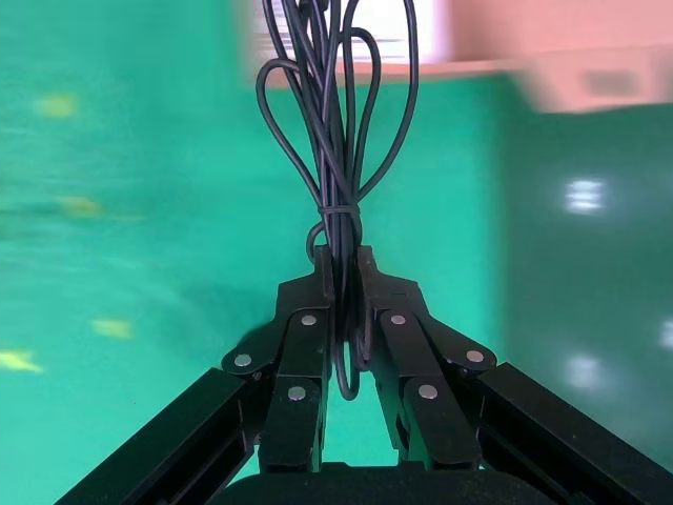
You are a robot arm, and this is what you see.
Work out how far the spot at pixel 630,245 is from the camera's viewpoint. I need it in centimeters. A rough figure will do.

47 cm

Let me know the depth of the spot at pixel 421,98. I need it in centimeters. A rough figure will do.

37 cm

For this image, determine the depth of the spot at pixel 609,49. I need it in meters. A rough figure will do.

0.37 m

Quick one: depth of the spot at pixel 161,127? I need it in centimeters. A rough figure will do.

28 cm

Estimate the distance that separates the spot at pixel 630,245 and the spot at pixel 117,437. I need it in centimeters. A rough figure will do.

49 cm

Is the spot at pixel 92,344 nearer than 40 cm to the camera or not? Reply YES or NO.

YES

